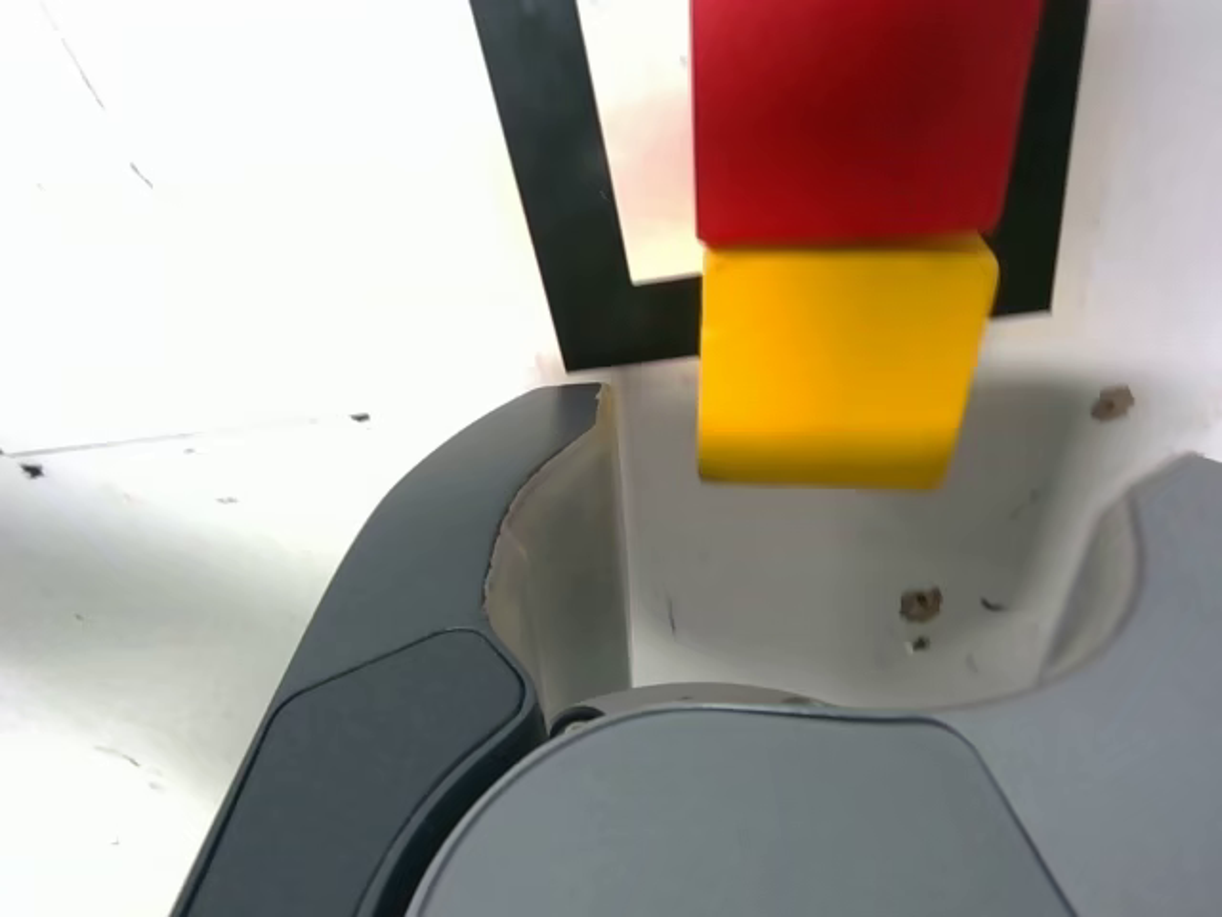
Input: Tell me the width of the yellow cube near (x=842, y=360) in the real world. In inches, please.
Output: 1.6
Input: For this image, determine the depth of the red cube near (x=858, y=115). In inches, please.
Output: 3.6
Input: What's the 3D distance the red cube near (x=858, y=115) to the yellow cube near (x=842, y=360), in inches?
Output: 1.4
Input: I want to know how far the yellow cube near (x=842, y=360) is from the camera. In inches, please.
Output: 4.4
